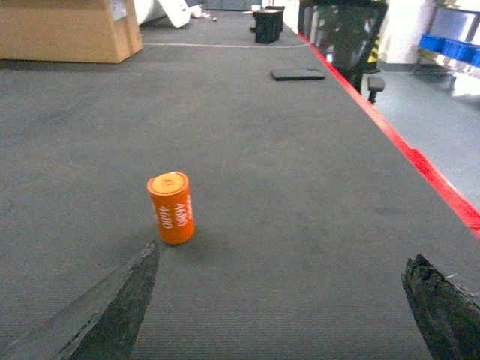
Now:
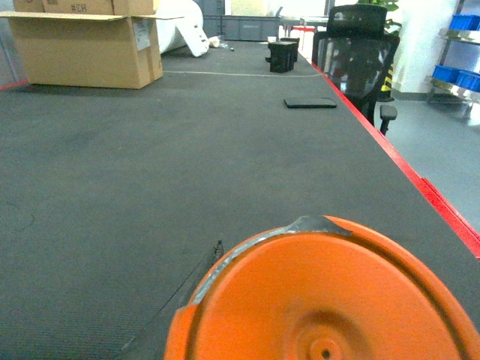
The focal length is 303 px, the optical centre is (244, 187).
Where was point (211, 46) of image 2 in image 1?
[192, 16]
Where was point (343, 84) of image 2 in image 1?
[329, 55]
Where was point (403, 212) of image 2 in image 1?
[395, 184]
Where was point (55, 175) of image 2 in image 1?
[32, 156]
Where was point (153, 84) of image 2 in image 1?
[132, 57]
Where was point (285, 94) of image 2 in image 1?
[272, 66]
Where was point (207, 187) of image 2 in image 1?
[195, 164]
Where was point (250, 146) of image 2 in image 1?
[238, 121]
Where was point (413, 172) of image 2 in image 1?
[404, 143]
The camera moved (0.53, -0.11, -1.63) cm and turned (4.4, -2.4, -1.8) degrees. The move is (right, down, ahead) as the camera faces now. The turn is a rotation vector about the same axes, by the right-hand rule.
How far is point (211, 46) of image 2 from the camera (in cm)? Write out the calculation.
In image 1: (192, 16)
Lens distortion: small
Without the rotation = (192, 16) rotated by (-4.4, 2.4, 1.8) degrees = (212, 45)
Shift in x = 212 - 211 = 1 px, too small to triangulate
Depth ~ 234.7 cm
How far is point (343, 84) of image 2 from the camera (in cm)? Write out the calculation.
In image 1: (329, 55)
Lens distortion: small
Without the rotation = (329, 55) rotated by (-4.4, 2.4, 1.8) degrees = (344, 83)
Shift in x = 344 - 343 = 1 px, too small to triangulate
Depth ~ 183.0 cm
